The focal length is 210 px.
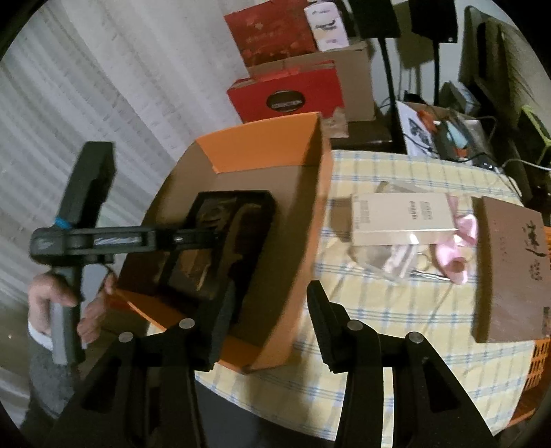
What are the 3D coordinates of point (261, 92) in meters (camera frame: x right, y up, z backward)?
(-0.023, 0.382, -0.505)

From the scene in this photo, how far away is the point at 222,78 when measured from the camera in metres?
0.510

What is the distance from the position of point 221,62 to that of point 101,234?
2.046ft

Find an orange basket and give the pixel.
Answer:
[541,361]

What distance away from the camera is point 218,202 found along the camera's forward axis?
329 mm

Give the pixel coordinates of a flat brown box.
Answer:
(509, 268)

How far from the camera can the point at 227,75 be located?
51.7 centimetres

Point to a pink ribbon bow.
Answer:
[454,247]

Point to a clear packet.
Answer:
[396,258]

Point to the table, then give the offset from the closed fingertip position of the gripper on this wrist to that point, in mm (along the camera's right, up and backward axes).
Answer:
[396,310], offset (132, -50, -54)

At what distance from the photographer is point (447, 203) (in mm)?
163

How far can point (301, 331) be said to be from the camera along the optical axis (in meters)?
0.210

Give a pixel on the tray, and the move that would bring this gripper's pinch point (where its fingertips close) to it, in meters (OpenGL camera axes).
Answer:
[268, 203], offset (-0.003, 0.071, -0.160)

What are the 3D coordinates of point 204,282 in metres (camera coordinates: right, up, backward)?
(-0.089, -0.072, -0.270)

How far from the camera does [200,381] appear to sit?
0.212 m

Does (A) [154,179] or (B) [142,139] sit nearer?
(B) [142,139]

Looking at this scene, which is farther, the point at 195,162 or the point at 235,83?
the point at 235,83

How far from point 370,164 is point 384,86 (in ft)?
2.555

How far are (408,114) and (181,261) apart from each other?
2.297 feet

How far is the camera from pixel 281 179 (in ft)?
1.087

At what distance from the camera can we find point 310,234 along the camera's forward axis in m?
0.167

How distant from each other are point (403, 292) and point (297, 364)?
0.452 feet

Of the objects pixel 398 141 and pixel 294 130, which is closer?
pixel 294 130
